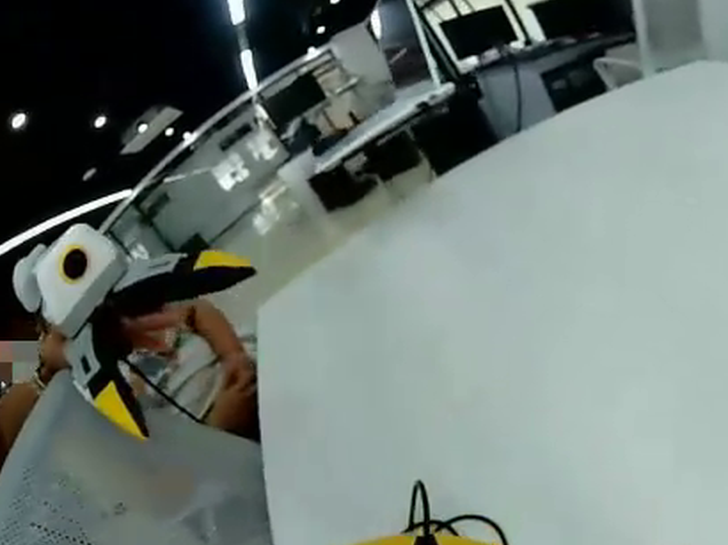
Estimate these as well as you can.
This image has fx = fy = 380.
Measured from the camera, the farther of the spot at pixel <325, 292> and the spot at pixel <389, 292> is the spot at pixel <325, 292>.
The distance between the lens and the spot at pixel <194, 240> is five thousand one hundred seventy-six millimetres.
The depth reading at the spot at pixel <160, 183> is four thousand eight hundred thirty millimetres.
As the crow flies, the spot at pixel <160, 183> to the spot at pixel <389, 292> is five thousand five hundred seventy-two millimetres.
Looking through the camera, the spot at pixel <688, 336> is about one hundred forty-four millimetres away.
